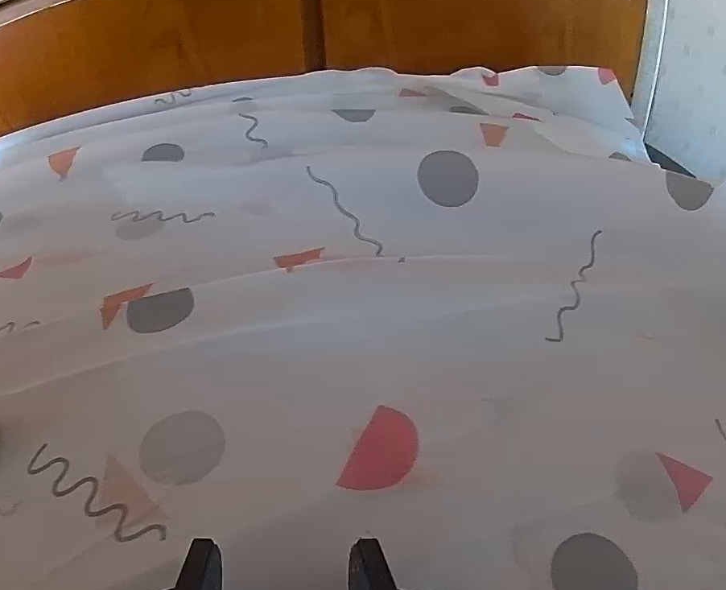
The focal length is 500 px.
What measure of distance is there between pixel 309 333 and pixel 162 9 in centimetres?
35.9

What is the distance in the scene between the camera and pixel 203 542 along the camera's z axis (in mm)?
99

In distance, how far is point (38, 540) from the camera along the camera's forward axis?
0.116 metres

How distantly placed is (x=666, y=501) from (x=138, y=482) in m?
0.181

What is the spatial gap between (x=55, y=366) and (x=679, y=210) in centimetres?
31.0

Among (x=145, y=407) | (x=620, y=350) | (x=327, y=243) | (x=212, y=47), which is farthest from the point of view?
(x=212, y=47)

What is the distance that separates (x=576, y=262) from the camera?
0.774 ft

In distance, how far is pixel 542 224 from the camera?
243 millimetres

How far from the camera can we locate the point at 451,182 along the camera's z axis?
249 millimetres

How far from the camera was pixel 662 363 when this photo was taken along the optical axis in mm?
192

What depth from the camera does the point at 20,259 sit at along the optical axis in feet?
0.803

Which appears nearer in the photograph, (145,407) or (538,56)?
(145,407)

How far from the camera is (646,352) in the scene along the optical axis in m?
0.196

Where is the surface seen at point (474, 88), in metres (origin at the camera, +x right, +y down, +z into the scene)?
(0.103, -0.187, 0.410)

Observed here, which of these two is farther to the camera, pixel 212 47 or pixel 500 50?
pixel 500 50

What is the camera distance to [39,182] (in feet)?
0.964

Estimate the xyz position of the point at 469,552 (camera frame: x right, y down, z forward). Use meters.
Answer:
(0.033, 0.070, 0.125)

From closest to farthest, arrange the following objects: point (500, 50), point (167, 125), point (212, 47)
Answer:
point (167, 125) < point (212, 47) < point (500, 50)

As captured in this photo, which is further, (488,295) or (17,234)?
(17,234)

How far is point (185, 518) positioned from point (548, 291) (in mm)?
180

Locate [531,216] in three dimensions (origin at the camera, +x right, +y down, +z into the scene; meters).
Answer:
(0.086, -0.043, 0.243)

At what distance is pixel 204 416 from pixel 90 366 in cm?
6.0

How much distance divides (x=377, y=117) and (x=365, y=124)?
0.040 ft
